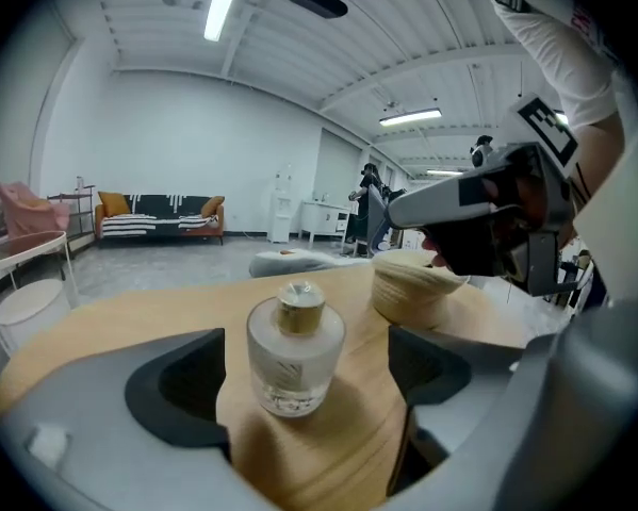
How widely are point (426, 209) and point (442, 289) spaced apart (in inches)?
5.46

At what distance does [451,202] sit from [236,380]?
0.236 m

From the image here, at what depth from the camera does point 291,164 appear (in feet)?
9.488

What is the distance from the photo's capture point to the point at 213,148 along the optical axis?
1.988m

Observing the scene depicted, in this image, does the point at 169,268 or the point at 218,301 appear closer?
the point at 218,301

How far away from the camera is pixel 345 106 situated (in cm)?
259.4

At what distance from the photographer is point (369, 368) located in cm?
15.3

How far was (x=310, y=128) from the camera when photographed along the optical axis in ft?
9.383

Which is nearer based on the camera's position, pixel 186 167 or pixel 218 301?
pixel 218 301

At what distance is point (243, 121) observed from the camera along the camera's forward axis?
209.2cm

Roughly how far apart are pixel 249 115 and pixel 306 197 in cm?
192.5

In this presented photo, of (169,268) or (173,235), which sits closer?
(169,268)

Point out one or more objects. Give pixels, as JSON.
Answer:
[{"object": "small bottle", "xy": [294, 350]}]

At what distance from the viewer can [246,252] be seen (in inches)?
75.35

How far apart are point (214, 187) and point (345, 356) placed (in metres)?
2.932

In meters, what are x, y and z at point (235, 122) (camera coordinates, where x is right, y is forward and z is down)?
(-1.378, 2.033, -2.221)

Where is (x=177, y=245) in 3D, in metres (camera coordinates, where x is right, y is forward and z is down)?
(-1.853, 1.692, -0.128)

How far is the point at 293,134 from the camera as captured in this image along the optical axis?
270.1 cm
